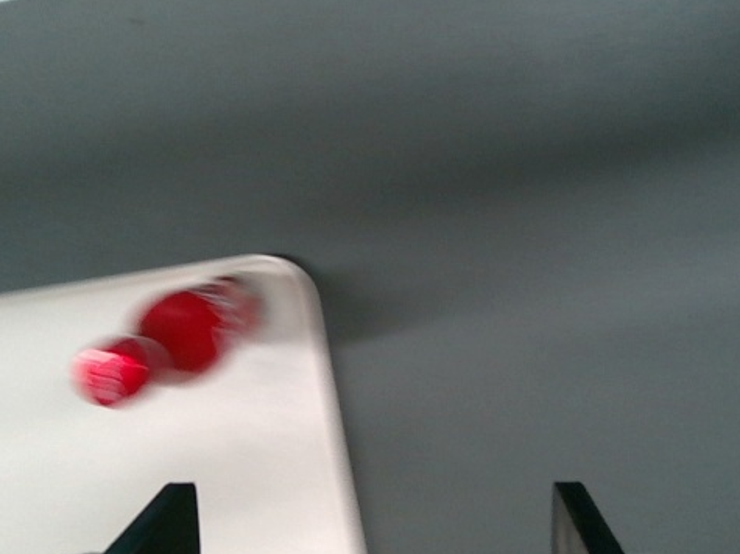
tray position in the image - column 41, row 475
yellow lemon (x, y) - no yellow lemon in view
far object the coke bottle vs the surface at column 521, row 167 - the surface at column 521, row 167
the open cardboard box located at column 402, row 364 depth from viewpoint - not in frame
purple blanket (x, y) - not in this picture
